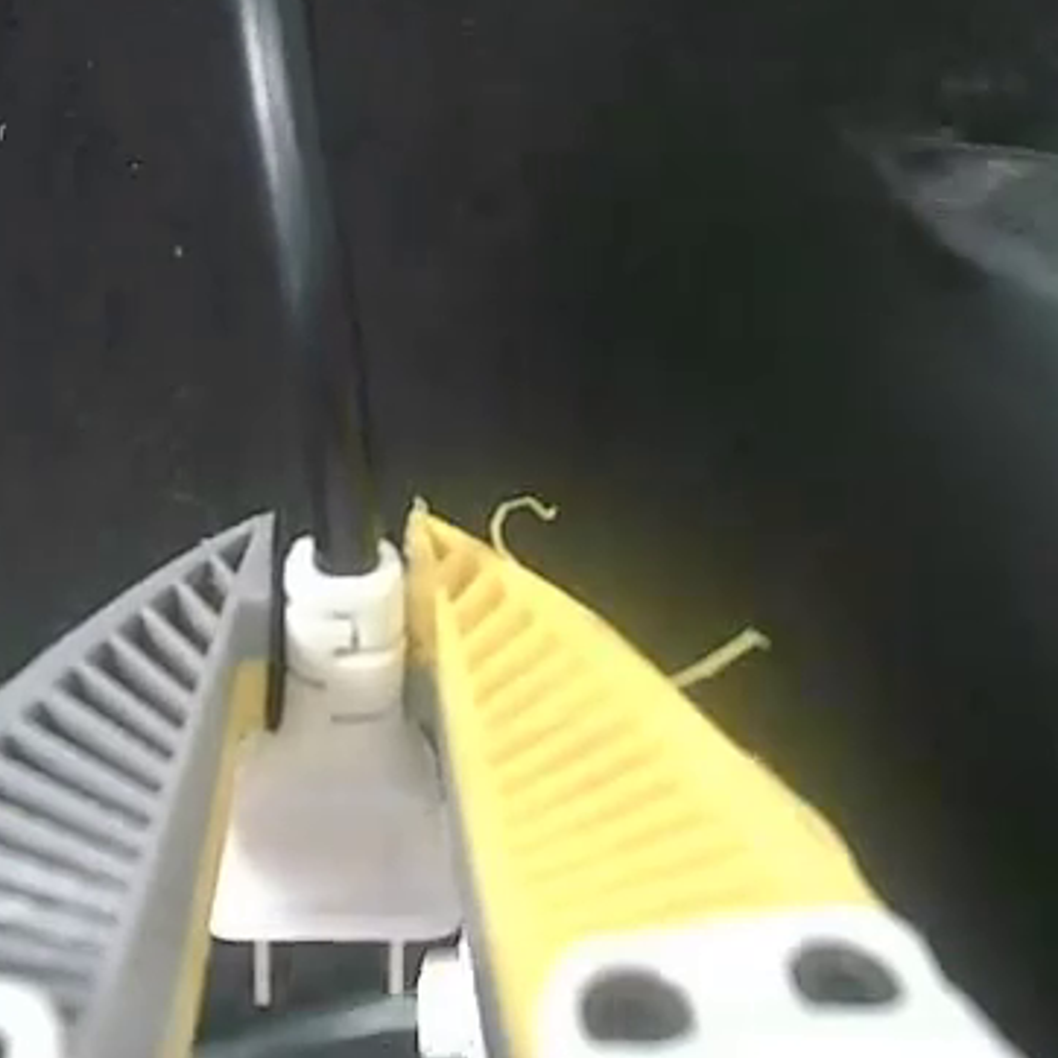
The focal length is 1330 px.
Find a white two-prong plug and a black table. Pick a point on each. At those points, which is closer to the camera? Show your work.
White two-prong plug: pixel (334, 808), depth ≈ 12.6 cm
Black table: pixel (767, 68), depth ≈ 23.1 cm
Depths: 12.6 < 23.1
Closer to the camera: white two-prong plug
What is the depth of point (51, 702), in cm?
9.7
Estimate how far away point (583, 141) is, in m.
0.231
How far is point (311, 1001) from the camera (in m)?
0.199
